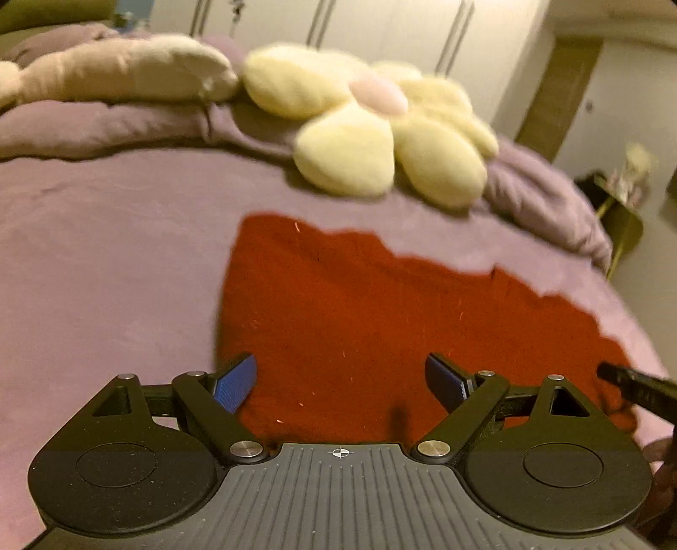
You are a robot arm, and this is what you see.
> Tell me how far into the scene the spot at (450, 58) sits, measured from the camera. [m]
1.491 meters
> Estimate the distance between the camera and the spot at (481, 238). [m]
0.480 meters
> So which is further, the spot at (346, 15) or the spot at (520, 281)?
the spot at (346, 15)
> What distance is the spot at (443, 257) from the camera at? [m]
0.401 meters
